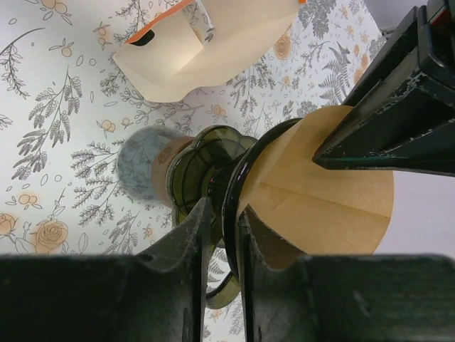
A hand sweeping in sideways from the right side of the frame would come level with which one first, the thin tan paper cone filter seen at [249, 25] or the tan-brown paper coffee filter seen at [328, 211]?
the tan-brown paper coffee filter
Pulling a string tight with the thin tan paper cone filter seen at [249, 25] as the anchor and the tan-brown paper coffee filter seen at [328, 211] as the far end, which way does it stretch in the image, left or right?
right
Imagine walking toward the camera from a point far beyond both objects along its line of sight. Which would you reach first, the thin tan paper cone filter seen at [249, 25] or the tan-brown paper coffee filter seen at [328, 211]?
the thin tan paper cone filter
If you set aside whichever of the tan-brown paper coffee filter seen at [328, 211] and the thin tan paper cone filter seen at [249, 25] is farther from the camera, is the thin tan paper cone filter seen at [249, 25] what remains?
no
